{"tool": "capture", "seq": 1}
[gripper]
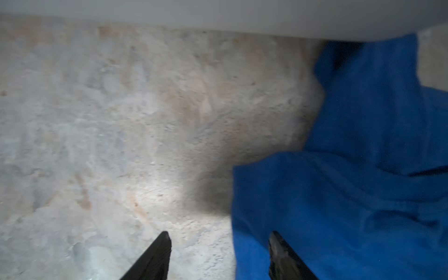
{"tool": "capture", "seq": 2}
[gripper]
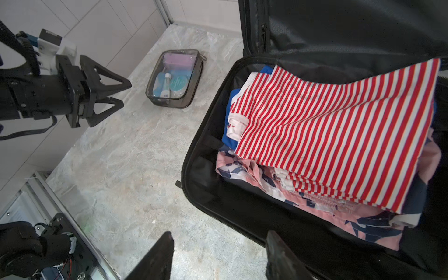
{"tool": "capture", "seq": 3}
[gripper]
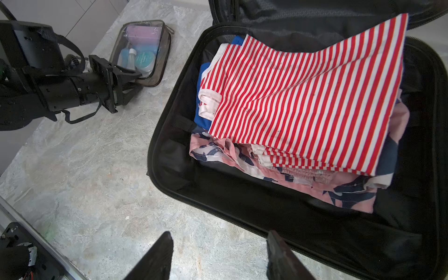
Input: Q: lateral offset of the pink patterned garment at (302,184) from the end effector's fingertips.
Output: Right by 148 millimeters.
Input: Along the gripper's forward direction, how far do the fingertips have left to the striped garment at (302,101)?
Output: ~186 millimeters.
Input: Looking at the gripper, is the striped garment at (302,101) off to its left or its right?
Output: Right.
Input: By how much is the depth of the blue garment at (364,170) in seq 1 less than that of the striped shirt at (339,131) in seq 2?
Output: 140 millimeters.
